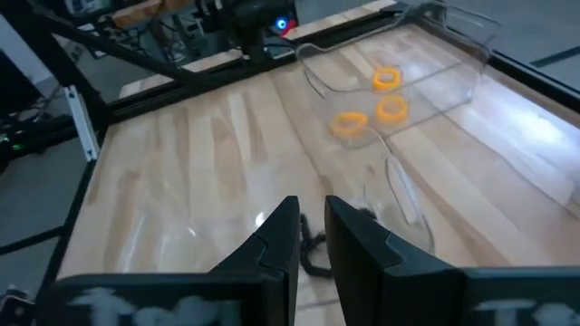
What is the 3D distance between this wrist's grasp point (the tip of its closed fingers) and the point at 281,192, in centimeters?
30.0

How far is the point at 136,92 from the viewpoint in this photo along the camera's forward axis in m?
0.722

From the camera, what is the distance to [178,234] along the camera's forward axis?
396 millimetres

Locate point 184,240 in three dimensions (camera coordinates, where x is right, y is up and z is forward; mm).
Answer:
(-136, -101, 386)

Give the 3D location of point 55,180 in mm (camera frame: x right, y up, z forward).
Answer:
(-1651, -124, 2077)

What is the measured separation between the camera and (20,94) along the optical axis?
9.893 ft

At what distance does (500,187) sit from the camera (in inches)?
13.25

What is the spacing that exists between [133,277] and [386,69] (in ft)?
1.933

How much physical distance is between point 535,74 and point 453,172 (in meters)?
0.228

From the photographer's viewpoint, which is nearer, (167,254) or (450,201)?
(450,201)

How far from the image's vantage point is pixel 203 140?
53.2 centimetres

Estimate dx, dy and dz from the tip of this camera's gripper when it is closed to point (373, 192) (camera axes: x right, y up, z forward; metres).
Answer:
(0.097, -0.018, 0.264)

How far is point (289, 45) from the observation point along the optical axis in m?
0.667

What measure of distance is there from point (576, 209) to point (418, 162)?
161mm

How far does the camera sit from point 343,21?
732 millimetres

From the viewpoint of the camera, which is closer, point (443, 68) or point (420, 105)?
point (420, 105)

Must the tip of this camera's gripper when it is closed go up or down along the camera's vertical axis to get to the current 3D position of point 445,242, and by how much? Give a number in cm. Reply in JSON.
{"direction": "down", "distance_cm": 6.5}

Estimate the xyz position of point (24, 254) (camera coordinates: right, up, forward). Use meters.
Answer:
(-1.465, -0.511, 1.628)

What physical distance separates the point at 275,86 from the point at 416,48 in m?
0.293

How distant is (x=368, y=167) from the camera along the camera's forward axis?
1.321 feet

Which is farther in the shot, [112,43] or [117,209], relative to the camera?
[112,43]

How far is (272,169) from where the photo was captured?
1.448 ft

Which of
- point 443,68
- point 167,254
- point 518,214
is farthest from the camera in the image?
point 443,68

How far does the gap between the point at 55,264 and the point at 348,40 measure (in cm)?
68.5

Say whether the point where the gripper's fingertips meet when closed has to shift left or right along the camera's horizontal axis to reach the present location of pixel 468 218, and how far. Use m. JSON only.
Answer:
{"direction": "right", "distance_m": 0.187}

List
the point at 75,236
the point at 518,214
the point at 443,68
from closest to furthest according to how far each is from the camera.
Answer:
the point at 518,214
the point at 75,236
the point at 443,68

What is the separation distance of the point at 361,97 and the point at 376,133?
99 mm
